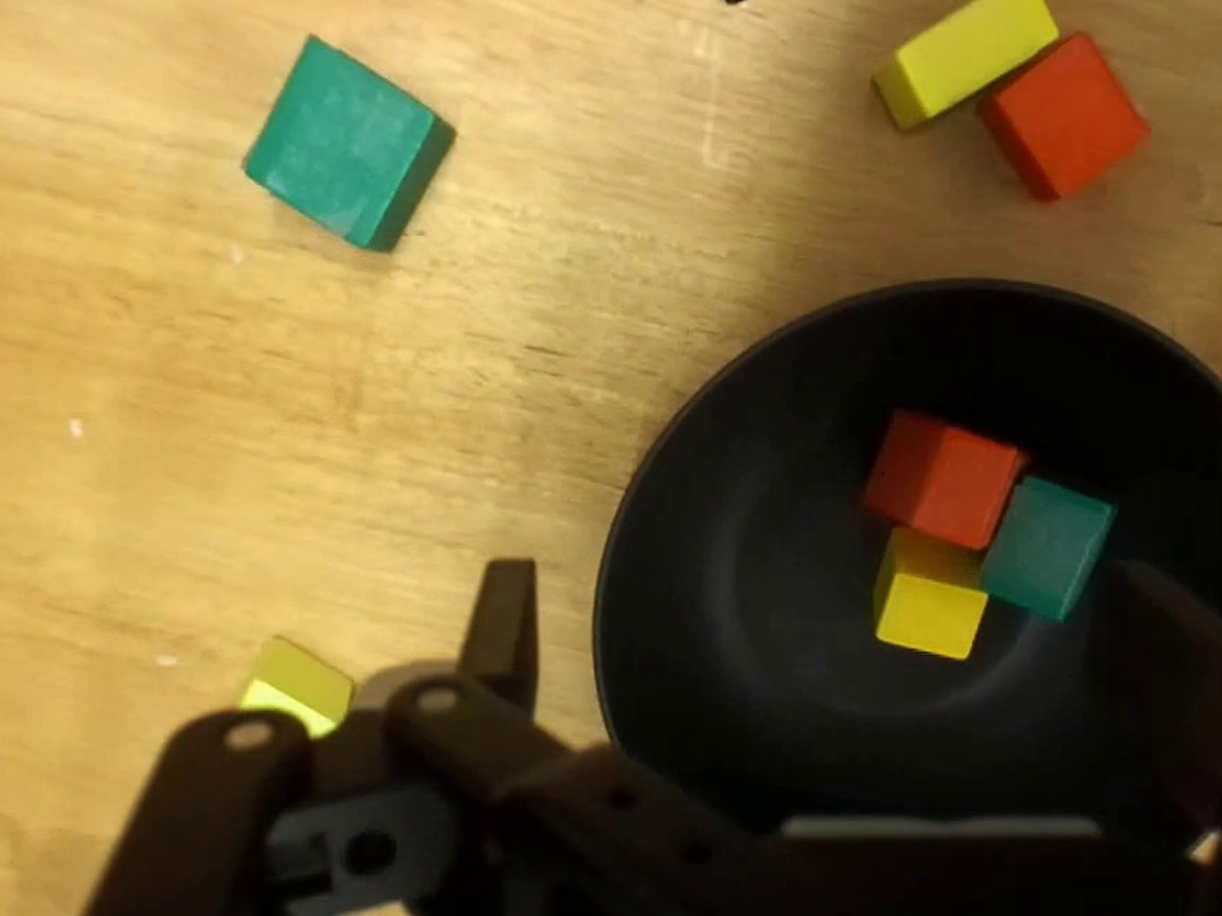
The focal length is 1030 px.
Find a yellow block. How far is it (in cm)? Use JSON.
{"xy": [930, 597], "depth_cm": 28.5}
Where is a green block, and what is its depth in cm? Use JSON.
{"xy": [1049, 548], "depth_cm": 27.0}
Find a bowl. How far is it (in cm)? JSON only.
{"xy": [747, 464], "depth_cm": 29.9}
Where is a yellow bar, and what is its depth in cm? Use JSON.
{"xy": [965, 59], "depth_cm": 25.5}
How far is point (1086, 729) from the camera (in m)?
0.299
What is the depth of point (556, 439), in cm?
30.8
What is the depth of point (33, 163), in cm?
29.5
